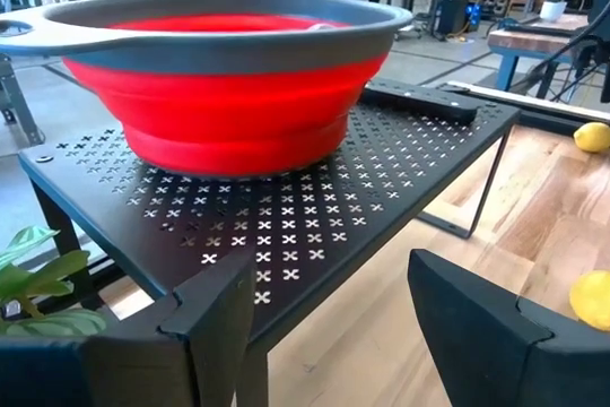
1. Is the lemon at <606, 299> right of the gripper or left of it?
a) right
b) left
a
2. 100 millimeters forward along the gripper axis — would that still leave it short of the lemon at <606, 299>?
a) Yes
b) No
a
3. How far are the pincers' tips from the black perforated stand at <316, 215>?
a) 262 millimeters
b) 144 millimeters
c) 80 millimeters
c
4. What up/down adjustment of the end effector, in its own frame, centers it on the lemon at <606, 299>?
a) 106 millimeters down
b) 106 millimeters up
a
